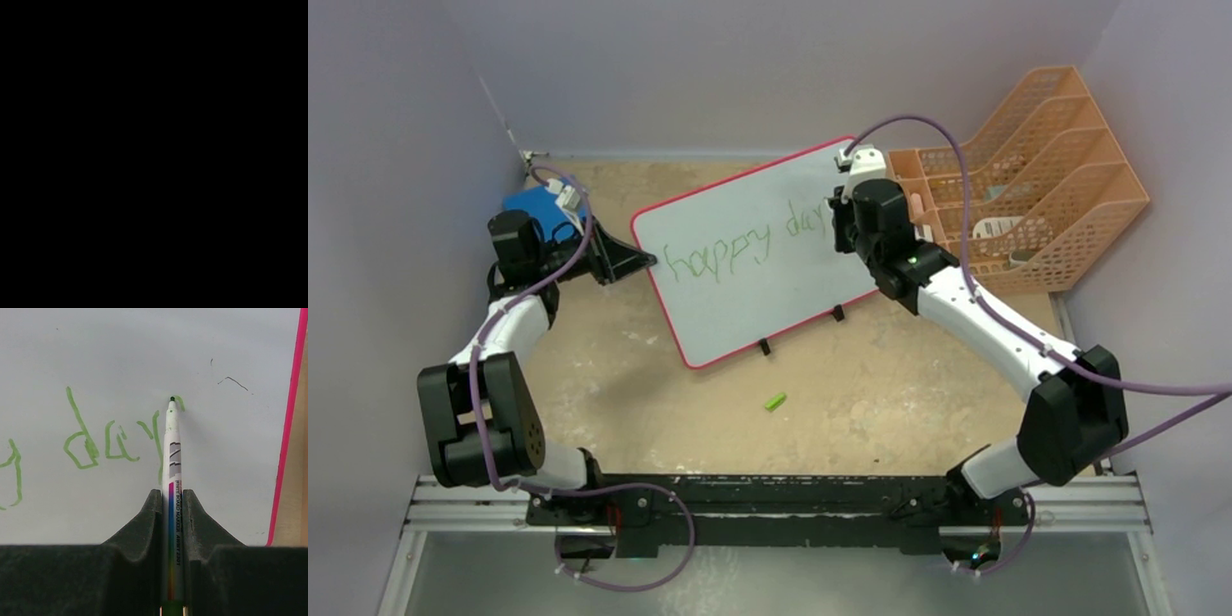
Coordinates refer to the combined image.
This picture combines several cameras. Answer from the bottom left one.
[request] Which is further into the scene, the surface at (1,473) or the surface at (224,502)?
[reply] the surface at (224,502)
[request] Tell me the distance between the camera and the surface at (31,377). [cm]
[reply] 17.2cm
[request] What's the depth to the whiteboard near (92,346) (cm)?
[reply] 16.4cm
